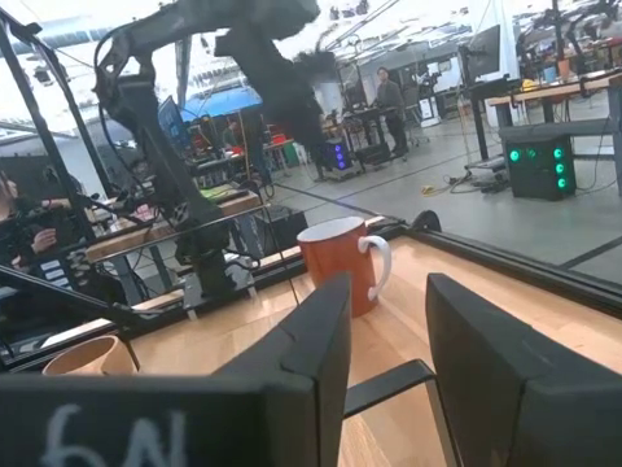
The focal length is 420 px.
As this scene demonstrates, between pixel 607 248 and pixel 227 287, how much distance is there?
2279 millimetres

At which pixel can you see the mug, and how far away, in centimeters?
(336,263), 55.1 centimeters

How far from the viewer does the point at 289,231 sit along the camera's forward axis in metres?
2.70

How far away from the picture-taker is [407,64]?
4663mm

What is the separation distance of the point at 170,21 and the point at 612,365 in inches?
26.32

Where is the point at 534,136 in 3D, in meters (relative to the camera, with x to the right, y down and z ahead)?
(1.699, -0.735, 3.055)

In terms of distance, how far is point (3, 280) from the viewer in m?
0.67

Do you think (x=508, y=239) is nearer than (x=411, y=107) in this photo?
Yes

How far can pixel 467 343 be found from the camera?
76 millimetres

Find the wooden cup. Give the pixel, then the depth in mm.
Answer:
(84,353), 580 mm

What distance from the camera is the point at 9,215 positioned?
2.35m

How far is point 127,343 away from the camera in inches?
28.46

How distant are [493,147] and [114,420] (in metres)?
4.31

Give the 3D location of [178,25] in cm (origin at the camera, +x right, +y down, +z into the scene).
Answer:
(-18.4, -29.0, 60.0)

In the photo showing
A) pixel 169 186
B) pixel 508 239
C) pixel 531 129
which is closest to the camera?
pixel 169 186

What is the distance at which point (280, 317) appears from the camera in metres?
0.65

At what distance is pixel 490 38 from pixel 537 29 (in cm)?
37.1

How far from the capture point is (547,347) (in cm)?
6.5

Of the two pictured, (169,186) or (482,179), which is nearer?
(169,186)
